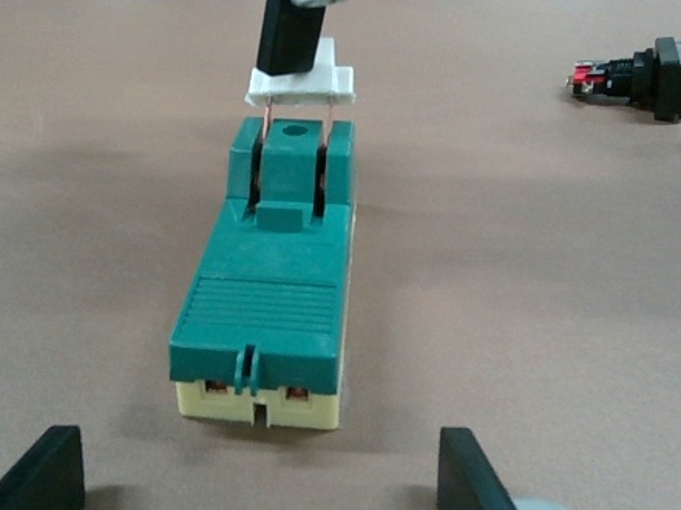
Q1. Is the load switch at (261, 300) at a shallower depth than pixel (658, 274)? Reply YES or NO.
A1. YES

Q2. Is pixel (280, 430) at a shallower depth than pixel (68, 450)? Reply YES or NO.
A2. NO

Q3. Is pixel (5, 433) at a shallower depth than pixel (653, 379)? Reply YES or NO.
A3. YES

